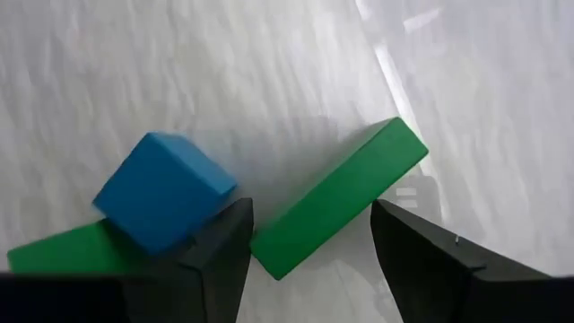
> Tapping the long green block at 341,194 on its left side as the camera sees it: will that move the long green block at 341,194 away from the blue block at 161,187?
yes
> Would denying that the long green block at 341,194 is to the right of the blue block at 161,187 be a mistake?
yes
